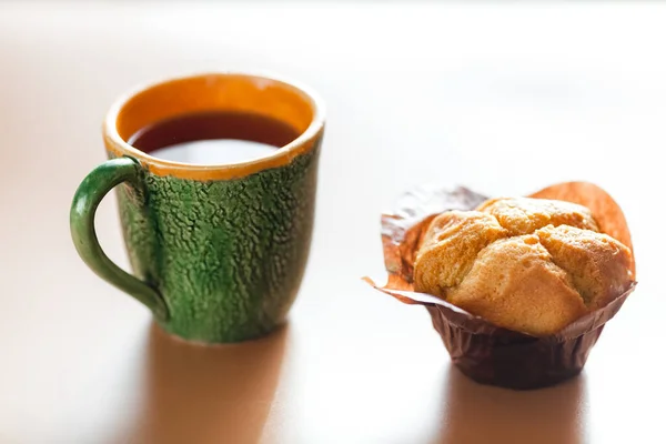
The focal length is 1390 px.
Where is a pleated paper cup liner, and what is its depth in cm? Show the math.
Position in the image: (478, 333)
Opposite edges: (383, 224), (589, 349)
Apparent size = sqrt((589 - 383)**2 + (349 - 224)**2) = 241 px
Real size ~ 8.9 cm
Depth = focal length * real size / apparent size = 1390 * 8.9 / 241 = 51.3 cm
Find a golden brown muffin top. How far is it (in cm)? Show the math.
Position in the image: (523, 262)
Opposite edges: (416, 255), (629, 271)
Apparent size = sqrt((629 - 416)**2 + (271 - 255)**2) = 214 px
Real size ~ 7.6 cm
Depth = focal length * real size / apparent size = 1390 * 7.6 / 214 = 49.4 cm
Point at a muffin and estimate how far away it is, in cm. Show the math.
Position in the image: (512, 275)
Opposite edges: (385, 255), (629, 293)
Apparent size = sqrt((629 - 385)**2 + (293 - 255)**2) = 247 px
Real size ~ 8.9 cm
Depth = focal length * real size / apparent size = 1390 * 8.9 / 247 = 50.1 cm
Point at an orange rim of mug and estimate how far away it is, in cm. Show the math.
Position in the image: (217, 99)
Opposite edges: (103, 123), (323, 112)
Apparent size = sqrt((323 - 103)**2 + (123 - 112)**2) = 220 px
Real size ~ 8.8 cm
Depth = focal length * real size / apparent size = 1390 * 8.8 / 220 = 55.6 cm
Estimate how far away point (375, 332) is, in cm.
55.5
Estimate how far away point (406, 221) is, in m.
0.545
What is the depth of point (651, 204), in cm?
62.0
